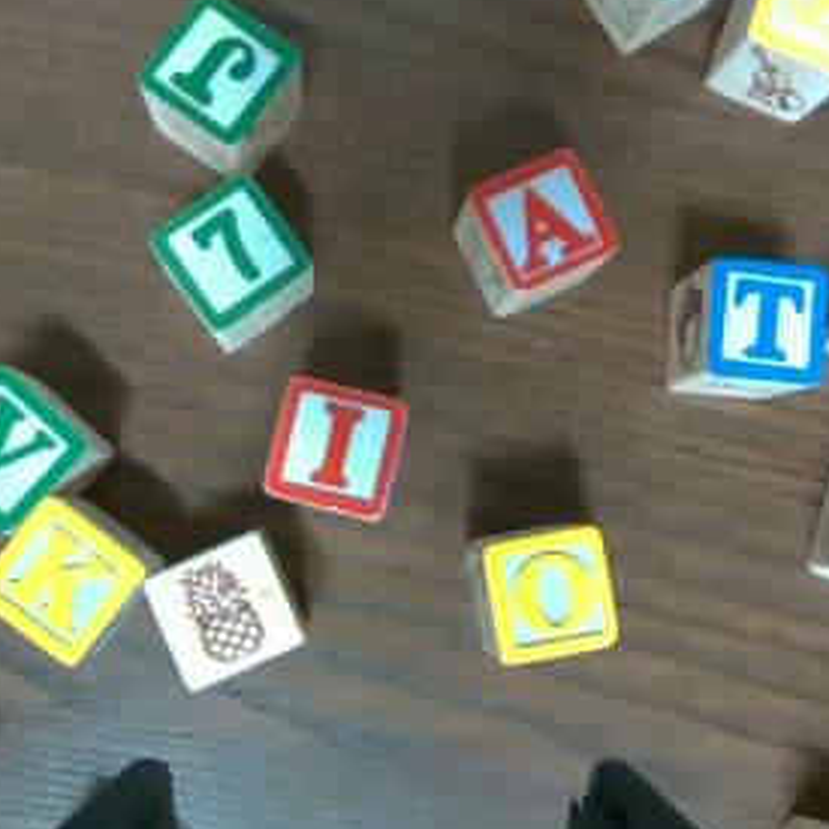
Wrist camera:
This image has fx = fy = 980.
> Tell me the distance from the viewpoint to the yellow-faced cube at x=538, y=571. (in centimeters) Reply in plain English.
Measured from the camera, the yellow-faced cube at x=538, y=571 is 23.9 centimeters away.
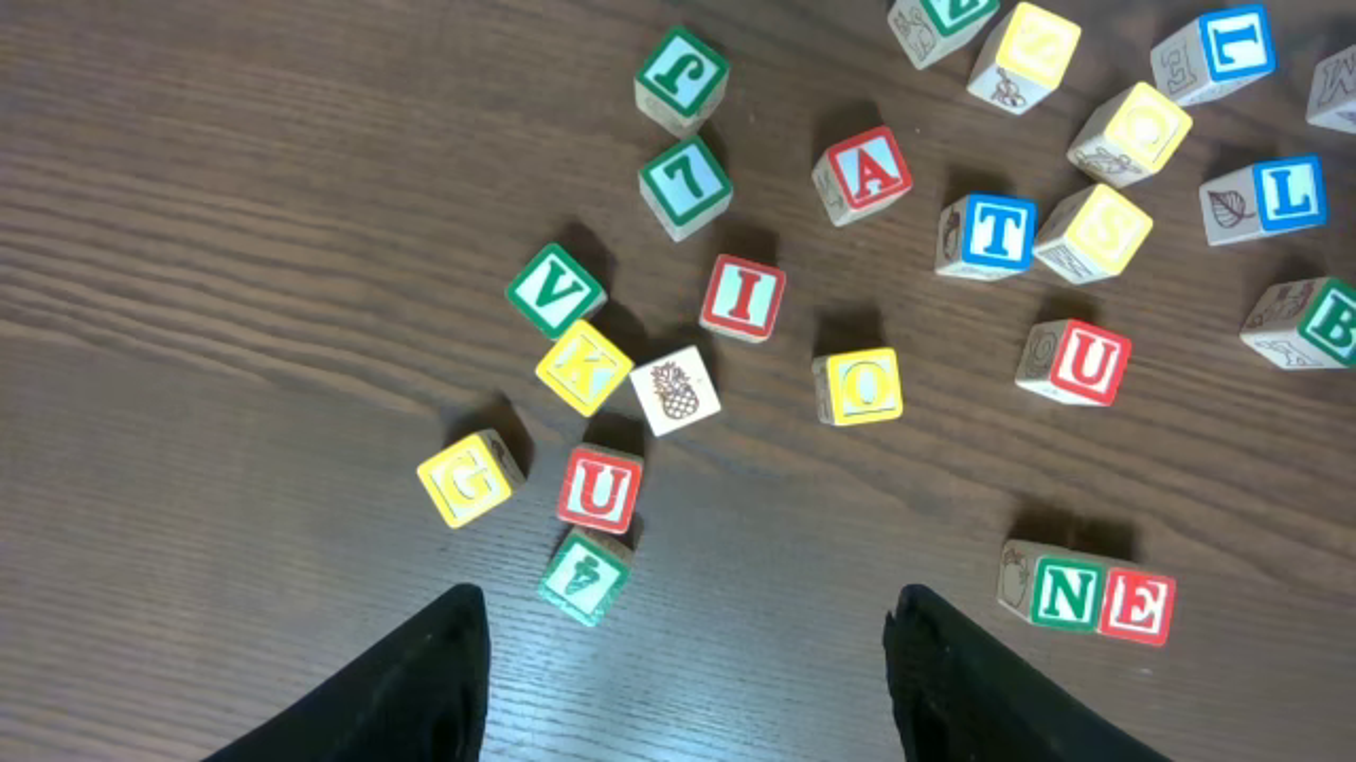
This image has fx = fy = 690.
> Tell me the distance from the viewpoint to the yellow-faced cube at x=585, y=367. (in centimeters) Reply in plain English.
Measured from the camera, the yellow-faced cube at x=585, y=367 is 28.5 centimeters away.
